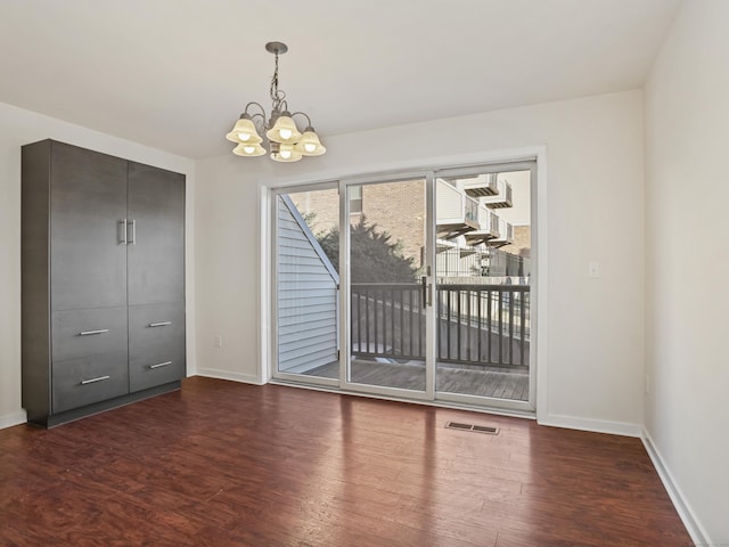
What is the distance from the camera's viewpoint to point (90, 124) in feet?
12.0

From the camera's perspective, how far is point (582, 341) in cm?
311

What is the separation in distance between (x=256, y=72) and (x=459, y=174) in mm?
1811

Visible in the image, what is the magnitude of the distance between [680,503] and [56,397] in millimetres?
3965

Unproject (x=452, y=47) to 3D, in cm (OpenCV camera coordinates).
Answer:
(51, -131, 244)

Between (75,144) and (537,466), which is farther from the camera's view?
(75,144)

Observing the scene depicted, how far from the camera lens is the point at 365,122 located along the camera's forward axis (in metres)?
3.65

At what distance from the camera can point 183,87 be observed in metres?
2.94

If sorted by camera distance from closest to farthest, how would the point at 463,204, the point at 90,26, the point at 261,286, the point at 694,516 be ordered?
the point at 694,516 → the point at 90,26 → the point at 463,204 → the point at 261,286

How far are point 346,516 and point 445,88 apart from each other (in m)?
2.72

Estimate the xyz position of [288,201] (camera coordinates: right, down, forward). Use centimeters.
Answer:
(-80, -77, 446)

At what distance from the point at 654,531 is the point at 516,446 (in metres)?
0.98

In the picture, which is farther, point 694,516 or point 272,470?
point 272,470

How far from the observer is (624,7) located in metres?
2.08

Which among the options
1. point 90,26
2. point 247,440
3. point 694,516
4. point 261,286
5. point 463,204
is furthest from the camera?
point 261,286

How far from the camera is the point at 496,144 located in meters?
3.38

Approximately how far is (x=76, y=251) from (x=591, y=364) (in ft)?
13.1

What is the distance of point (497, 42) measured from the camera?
2.40m

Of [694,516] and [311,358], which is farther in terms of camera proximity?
[311,358]

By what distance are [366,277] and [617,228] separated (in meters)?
2.09

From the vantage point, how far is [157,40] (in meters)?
2.35

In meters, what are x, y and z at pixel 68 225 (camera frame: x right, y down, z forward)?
(-2.27, -0.37, 3.23)

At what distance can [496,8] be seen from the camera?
82.1 inches
